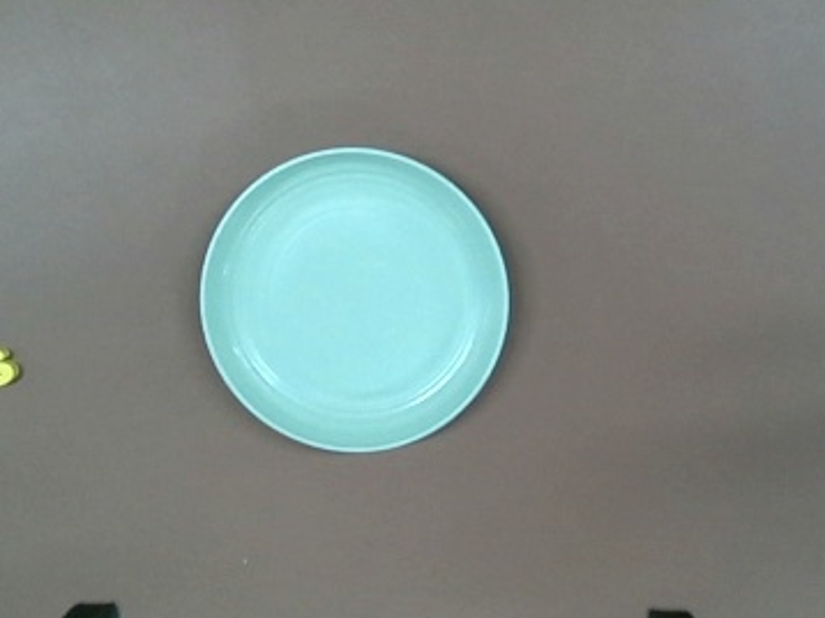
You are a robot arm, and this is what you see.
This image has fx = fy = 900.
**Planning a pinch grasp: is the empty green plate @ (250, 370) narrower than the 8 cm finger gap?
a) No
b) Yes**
a

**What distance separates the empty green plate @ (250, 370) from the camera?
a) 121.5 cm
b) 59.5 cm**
b

